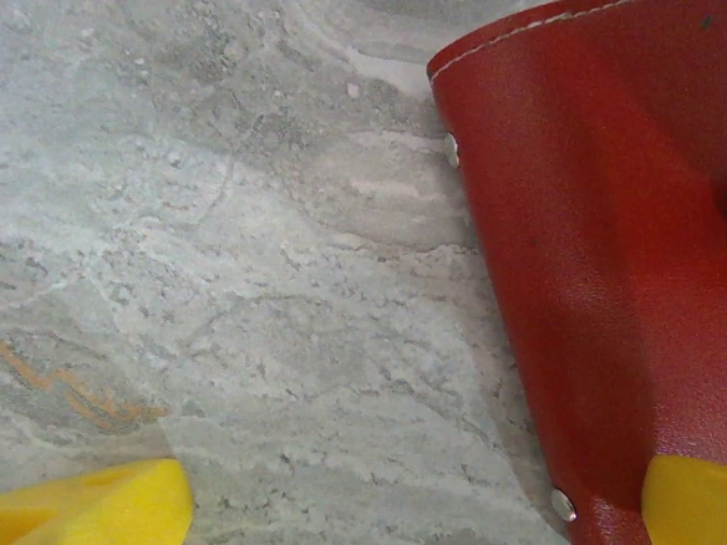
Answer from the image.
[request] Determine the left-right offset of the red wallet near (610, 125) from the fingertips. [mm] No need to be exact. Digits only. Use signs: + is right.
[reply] +35
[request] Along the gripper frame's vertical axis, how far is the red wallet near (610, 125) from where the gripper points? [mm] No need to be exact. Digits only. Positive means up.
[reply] +63
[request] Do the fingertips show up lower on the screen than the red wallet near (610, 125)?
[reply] yes
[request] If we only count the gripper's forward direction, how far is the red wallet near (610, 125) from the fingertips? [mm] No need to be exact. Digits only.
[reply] 22
